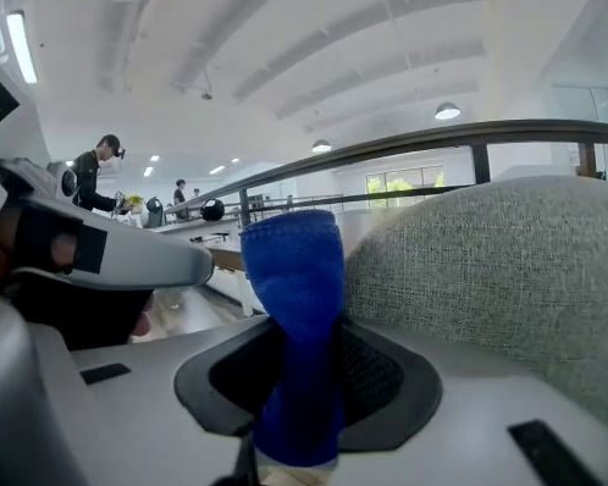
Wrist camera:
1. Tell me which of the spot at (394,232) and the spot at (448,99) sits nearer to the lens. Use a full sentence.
Looking at the spot at (394,232) and the spot at (448,99), the camera sits closer to the spot at (394,232).
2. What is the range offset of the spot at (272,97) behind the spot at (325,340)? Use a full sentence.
The camera's distance to the spot at (272,97) is greater than its distance to the spot at (325,340) by 3726 millimetres.
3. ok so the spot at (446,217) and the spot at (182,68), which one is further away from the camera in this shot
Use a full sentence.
As for the spot at (446,217) and the spot at (182,68), the farther away is the spot at (182,68).
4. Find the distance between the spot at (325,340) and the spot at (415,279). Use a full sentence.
Between the spot at (325,340) and the spot at (415,279), the distance is 58 millimetres.
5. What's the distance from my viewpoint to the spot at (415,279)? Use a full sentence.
Seen from the camera, the spot at (415,279) lies at a depth of 87 millimetres.
